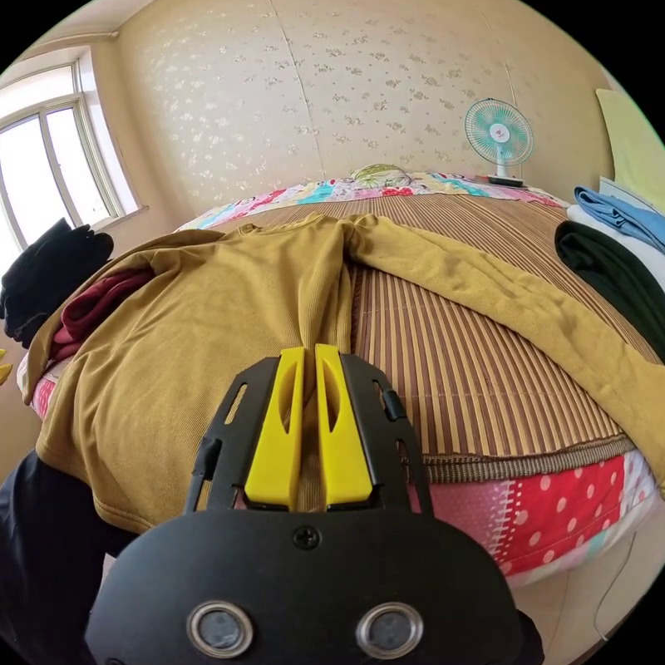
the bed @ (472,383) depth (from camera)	0.137 meters.
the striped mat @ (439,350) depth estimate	0.164 meters.
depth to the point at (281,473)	0.060 meters.
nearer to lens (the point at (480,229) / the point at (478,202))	The point at (480,229).
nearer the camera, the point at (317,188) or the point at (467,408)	The point at (467,408).
